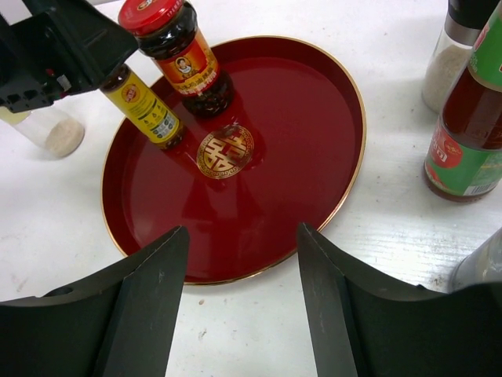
Quick one: lateral offset from the jaws to the green-labelled sauce bottle at pixel [467, 133]?
[a] 13.2 centimetres left
[b] 13.2 centimetres right
b

Forward gap along the gripper's pointing direction between gripper tips and the green-labelled sauce bottle at pixel [467, 133]?
[a] 1.2 centimetres
[b] 2.7 centimetres
[c] 5.9 centimetres
[d] 0.6 centimetres
c

